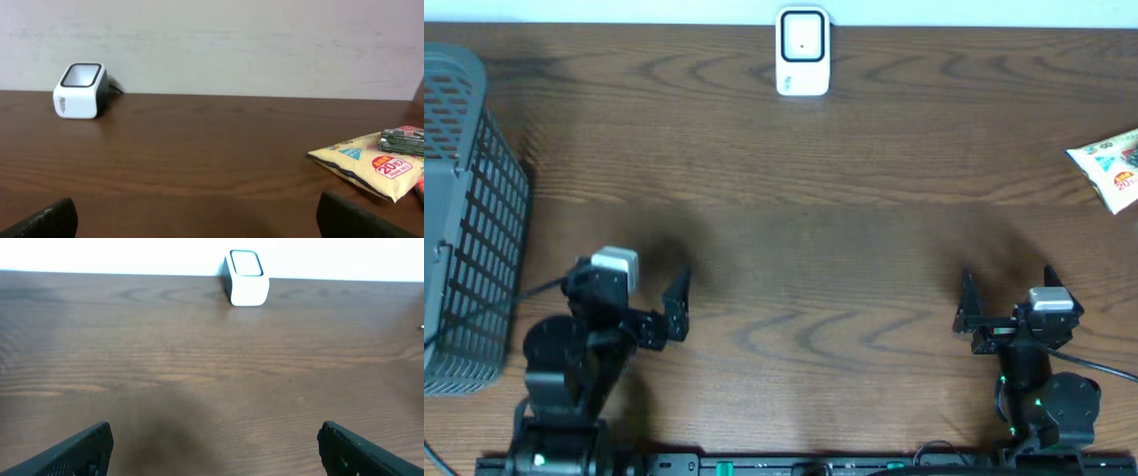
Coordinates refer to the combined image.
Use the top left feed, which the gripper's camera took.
if the hand moves 300mm straight ahead, does it still fall short of the yellow-white snack packet located at (x=369, y=158)
Write 1 for yes and 0 for no.
0
To grab the dark green packet located at (x=404, y=138), do I steer left or right?
Right.
How far do the fingertips need to slide left or right to match up with the yellow-white snack packet located at (x=369, y=158)?
For the yellow-white snack packet located at (x=369, y=158): 242mm to the right.
How far forward, along the gripper's axis, is the dark green packet located at (x=404, y=138) from the tips of the jaws?
217mm from the fingertips.
